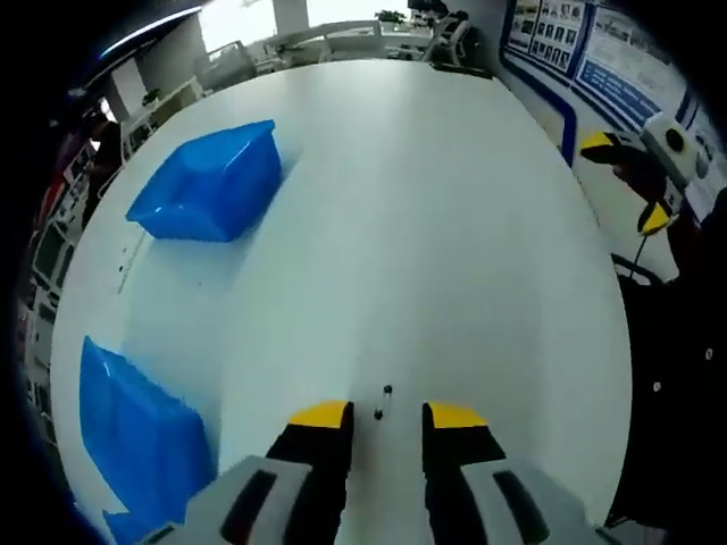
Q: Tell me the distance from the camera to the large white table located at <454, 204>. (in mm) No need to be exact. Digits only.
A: 186
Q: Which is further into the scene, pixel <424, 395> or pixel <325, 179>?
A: pixel <325, 179>
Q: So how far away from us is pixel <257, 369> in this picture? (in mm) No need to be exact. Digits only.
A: 136
